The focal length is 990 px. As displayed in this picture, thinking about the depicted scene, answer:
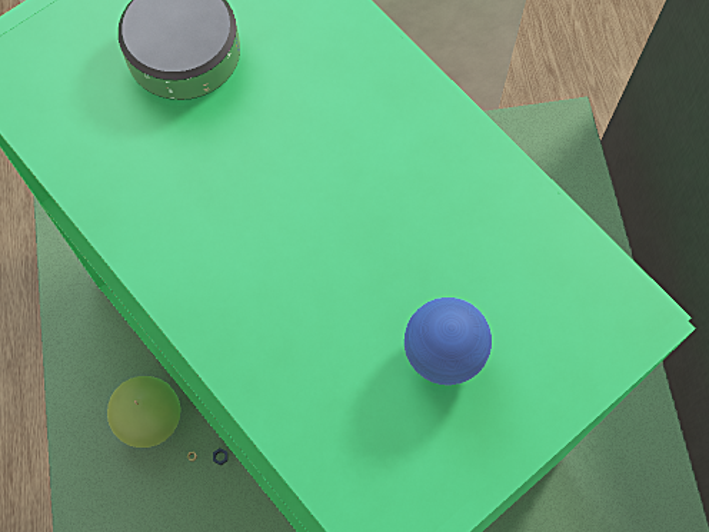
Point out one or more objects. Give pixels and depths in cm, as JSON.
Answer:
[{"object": "can", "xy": [179, 39], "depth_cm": 71.7}, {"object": "ball", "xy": [448, 341], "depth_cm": 61.1}]

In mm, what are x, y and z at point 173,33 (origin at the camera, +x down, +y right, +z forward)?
(-166, -129, 719)

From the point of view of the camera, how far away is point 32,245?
2101mm

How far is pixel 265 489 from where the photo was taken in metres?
1.089

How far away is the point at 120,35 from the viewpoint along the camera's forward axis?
0.720 meters

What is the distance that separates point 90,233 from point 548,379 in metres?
0.330

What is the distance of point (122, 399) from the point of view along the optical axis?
42.17 inches

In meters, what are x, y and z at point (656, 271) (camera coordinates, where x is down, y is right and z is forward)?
(0.006, 0.395, 1.288)

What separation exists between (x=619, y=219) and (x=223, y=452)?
55.5 cm

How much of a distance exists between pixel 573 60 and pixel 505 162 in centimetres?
164.3

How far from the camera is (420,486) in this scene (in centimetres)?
63.3

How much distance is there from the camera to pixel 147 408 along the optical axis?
106.6 centimetres

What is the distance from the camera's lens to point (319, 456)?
25.23 inches

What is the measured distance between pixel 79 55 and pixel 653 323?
18.18 inches

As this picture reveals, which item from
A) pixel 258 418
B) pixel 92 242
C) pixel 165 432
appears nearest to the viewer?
pixel 258 418

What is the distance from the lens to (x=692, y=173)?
1.130m

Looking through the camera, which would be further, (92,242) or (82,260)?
(82,260)

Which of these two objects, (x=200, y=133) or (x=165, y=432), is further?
(x=165, y=432)
